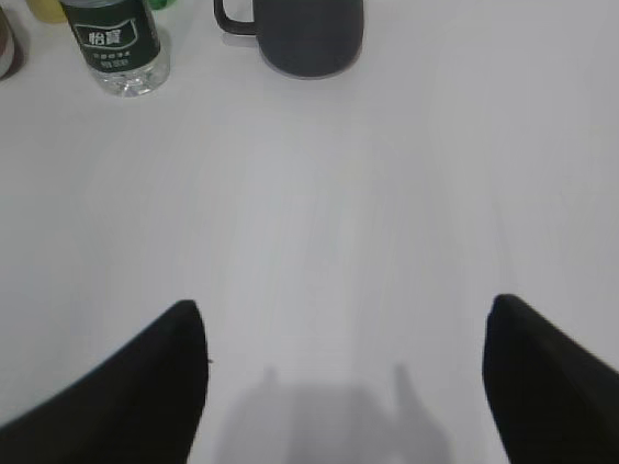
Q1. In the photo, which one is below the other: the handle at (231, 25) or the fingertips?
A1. the fingertips

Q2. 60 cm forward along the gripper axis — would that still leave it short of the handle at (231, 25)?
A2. no

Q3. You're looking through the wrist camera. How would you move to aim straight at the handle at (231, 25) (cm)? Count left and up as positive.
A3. (9, 4)

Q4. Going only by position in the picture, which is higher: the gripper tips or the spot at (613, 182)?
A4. the spot at (613, 182)

